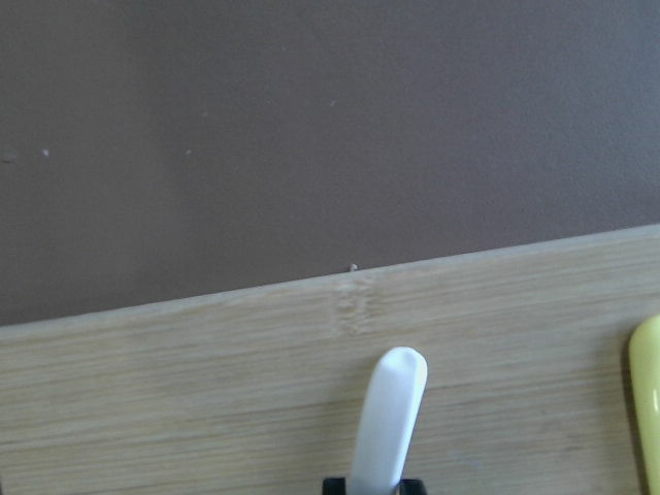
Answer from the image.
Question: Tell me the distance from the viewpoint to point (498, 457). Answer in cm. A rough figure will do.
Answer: Around 16 centimetres.

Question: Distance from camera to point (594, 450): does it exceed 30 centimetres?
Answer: No.

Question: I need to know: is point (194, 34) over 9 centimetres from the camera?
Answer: Yes.

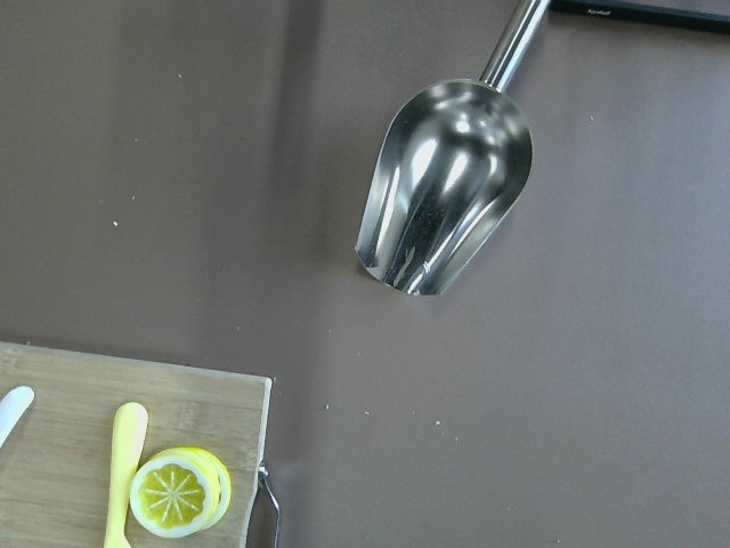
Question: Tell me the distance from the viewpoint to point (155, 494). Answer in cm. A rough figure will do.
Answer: Around 36 centimetres.

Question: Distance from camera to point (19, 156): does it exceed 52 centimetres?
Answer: No.

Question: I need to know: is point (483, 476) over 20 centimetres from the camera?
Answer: Yes.

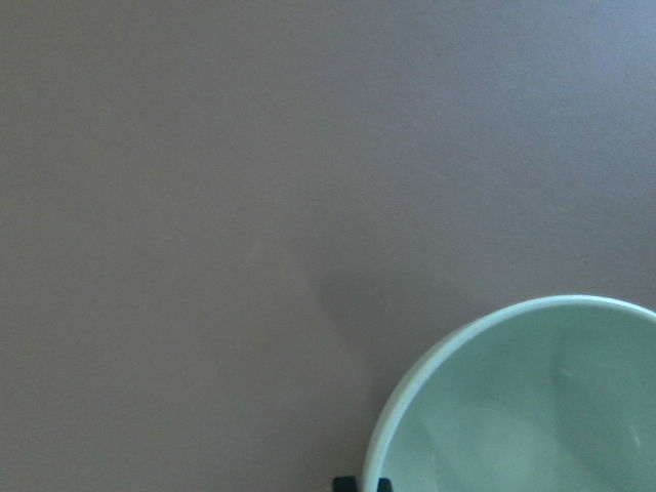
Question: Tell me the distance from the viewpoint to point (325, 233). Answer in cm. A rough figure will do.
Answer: Around 19 centimetres.

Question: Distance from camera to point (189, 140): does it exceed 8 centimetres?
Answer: Yes.

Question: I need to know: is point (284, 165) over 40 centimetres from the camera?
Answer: No.

